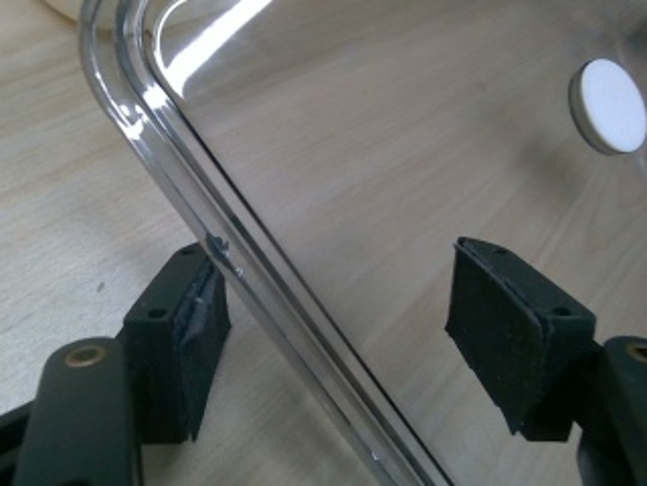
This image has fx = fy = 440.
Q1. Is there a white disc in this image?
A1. Yes

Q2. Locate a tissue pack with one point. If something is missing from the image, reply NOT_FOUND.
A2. NOT_FOUND

